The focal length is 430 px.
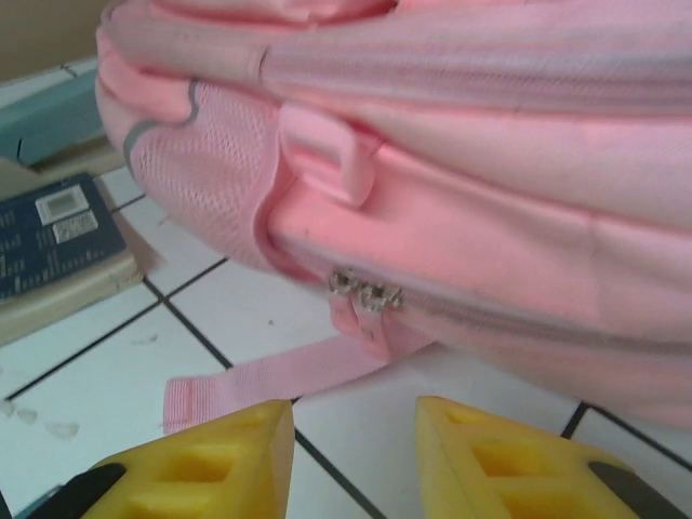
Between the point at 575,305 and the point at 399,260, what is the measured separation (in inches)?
1.99

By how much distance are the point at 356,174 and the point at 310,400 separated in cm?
11.3

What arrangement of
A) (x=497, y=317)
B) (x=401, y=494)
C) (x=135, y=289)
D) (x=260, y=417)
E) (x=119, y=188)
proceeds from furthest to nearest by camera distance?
(x=119, y=188)
(x=135, y=289)
(x=401, y=494)
(x=497, y=317)
(x=260, y=417)

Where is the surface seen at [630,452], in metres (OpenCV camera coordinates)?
(0.118, 0.078, 0.175)

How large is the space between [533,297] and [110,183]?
0.315 meters

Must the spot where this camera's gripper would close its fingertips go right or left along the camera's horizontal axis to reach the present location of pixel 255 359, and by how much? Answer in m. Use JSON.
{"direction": "left", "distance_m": 0.047}

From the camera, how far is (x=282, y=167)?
14.6cm

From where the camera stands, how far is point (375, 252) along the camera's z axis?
135 millimetres

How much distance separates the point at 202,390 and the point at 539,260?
16.0 cm

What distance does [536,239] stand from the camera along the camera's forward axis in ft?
0.381

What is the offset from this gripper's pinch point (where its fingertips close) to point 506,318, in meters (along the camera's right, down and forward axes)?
(0.046, -0.018, 0.034)

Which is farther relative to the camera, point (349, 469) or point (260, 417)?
point (349, 469)

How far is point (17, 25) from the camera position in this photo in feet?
1.562

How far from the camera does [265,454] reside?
6.7cm

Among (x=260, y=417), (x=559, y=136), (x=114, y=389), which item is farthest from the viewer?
(x=114, y=389)

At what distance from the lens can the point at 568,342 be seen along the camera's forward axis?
0.417ft

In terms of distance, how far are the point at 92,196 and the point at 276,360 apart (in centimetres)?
19.1

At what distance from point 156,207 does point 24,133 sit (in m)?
0.099

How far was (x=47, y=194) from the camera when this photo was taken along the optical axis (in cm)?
30.1

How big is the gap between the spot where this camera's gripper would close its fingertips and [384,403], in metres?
0.105

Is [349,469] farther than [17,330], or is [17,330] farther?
[17,330]

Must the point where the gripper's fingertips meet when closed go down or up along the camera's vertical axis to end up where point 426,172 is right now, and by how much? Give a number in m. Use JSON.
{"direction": "up", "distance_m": 0.061}

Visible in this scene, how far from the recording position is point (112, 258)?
240mm

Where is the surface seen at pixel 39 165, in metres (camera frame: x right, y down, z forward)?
(-0.225, -0.072, 0.311)

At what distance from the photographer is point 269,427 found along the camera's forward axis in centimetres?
7.6

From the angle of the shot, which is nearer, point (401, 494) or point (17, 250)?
point (401, 494)

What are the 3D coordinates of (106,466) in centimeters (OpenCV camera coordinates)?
(-3.6, 3.1, 6.4)
